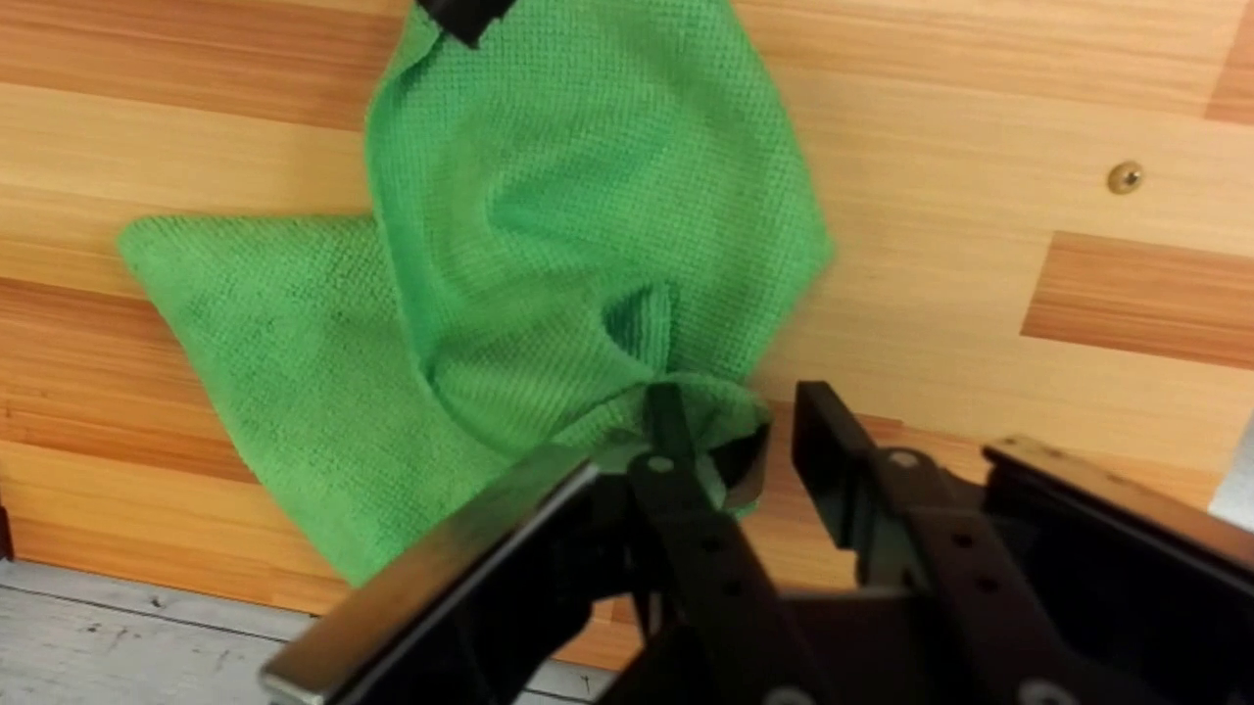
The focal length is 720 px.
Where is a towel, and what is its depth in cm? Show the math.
Position in the image: (581, 260)
Edges: (195, 369), (794, 140)
Size in pixels = √((794 - 195)² + (369 - 140)²) = 641 px
Real size ≈ 17.0 cm
Distance from the camera = focal length × real size / size in pixels = 720 × 17.0 / 641 = 19.1 cm
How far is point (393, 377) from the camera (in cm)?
20.0
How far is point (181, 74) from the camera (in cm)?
18.4
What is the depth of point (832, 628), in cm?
8.9
